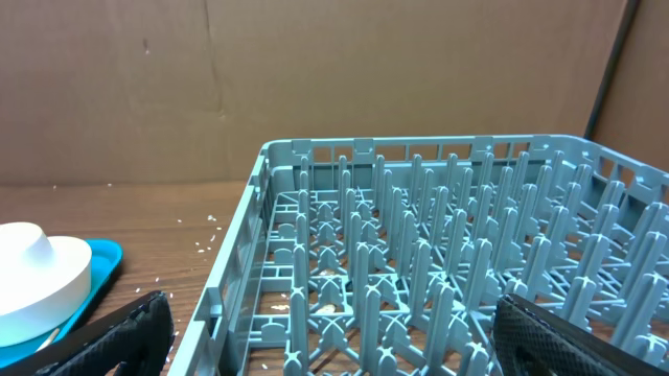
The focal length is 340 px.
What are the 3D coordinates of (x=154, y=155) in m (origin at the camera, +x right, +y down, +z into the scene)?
(-0.316, -0.056, 0.603)

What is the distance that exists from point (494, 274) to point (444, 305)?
0.496 ft

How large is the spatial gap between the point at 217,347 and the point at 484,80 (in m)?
0.57

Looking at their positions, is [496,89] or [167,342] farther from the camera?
[496,89]

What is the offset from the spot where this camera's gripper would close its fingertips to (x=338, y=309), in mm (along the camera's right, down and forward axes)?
(7, 87, 239)

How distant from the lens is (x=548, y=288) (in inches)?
13.55

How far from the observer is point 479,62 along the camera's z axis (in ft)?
1.85

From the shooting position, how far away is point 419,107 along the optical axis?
59.2cm

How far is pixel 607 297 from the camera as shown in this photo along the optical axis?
0.33m

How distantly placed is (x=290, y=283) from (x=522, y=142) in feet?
1.35

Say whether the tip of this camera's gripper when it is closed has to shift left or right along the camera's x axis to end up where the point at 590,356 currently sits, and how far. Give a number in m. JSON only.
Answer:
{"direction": "right", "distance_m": 0.047}

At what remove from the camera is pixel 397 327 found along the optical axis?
276 millimetres

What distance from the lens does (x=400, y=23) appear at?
53.1 centimetres

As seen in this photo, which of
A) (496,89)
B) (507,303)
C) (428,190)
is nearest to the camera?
(507,303)

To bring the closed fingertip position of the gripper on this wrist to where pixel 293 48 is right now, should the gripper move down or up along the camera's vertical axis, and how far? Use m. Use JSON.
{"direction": "up", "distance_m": 0.254}

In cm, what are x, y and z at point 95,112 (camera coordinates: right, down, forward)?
(-39.6, -12.5, 56.5)

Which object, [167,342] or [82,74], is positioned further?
[82,74]

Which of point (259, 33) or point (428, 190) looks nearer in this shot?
point (428, 190)

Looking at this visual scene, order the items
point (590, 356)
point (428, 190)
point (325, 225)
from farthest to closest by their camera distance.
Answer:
1. point (428, 190)
2. point (325, 225)
3. point (590, 356)

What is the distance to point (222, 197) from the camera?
565 mm

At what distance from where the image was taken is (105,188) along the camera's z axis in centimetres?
60.5

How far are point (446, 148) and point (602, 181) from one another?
218mm

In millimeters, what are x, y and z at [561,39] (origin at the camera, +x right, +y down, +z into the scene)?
(381, -244, 555)

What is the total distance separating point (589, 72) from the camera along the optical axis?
582 millimetres

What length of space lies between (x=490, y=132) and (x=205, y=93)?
507mm

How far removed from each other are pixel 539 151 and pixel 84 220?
701 millimetres

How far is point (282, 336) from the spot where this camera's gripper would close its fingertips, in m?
0.22
